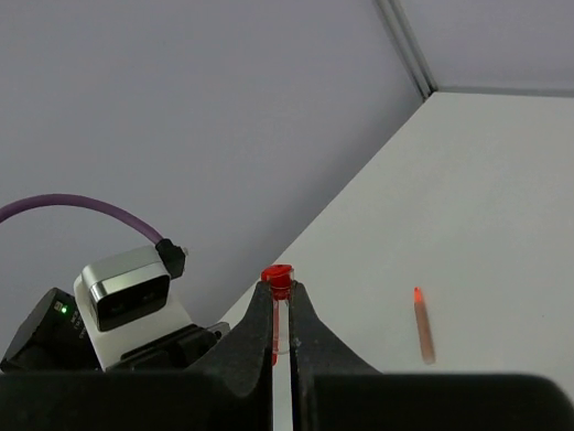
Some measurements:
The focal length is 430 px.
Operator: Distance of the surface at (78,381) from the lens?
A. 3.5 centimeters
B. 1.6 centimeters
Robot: A
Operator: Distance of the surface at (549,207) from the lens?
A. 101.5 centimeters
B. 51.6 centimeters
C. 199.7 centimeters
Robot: B
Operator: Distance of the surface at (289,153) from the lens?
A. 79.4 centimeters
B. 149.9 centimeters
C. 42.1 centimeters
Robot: A
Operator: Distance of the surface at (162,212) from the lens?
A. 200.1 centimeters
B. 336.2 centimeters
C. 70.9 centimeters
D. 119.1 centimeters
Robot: C
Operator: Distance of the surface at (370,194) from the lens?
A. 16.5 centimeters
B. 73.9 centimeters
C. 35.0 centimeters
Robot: B
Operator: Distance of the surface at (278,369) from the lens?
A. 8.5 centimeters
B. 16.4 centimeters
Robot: A
